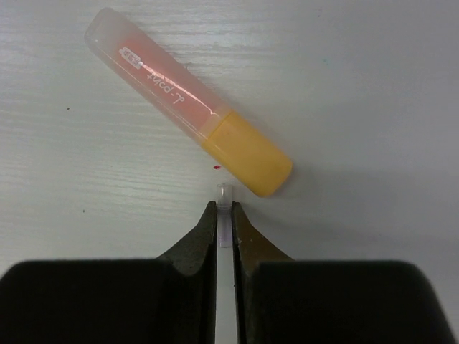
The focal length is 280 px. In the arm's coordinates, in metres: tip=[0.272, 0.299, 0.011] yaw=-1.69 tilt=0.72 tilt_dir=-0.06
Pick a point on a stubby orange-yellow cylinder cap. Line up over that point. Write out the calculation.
Stubby orange-yellow cylinder cap: at (247, 154)
Going straight down, the gripper lands at: (225, 210)
Gap right in the image ~ 0.012 m
Gap up in the image ~ 0.032 m
Image right, in the arm's axes = (cos(yaw), sin(yaw)) = (cos(-1.69), sin(-1.69)) = (-0.119, -0.993)
Image up, in the arm's axes = (-sin(yaw), cos(yaw)) = (0.993, -0.119)
Move = gap right * image right + gap up * image up = 0.012 * (-0.119, -0.993) + 0.032 * (0.993, -0.119) = (0.030, -0.016) m
Target = tip + move = (0.272, 0.299) + (0.030, -0.016) = (0.302, 0.283) m
Length of the move = sqrt(0.030**2 + (-0.016)**2) = 0.034 m
Already lined up (within 0.02 m)? 0.034 >= 0.02, so no
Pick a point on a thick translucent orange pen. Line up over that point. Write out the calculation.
Thick translucent orange pen: at (154, 79)
Going straight down, the gripper lands at: (225, 210)
Gap right in the image ~ -0.031 m
Gap up in the image ~ 0.066 m
Image right, in the arm's axes = (cos(yaw), sin(yaw)) = (cos(-1.69), sin(-1.69)) = (-0.119, -0.993)
Image up, in the arm's axes = (-sin(yaw), cos(yaw)) = (0.993, -0.119)
Move = gap right * image right + gap up * image up = -0.031 * (-0.119, -0.993) + 0.066 * (0.993, -0.119) = (0.069, 0.023) m
Target = tip + move = (0.272, 0.299) + (0.069, 0.023) = (0.341, 0.322) m
Length of the move = sqrt(0.069**2 + 0.023**2) = 0.073 m
Already lined up (within 0.02 m)? 0.073 >= 0.02, so no
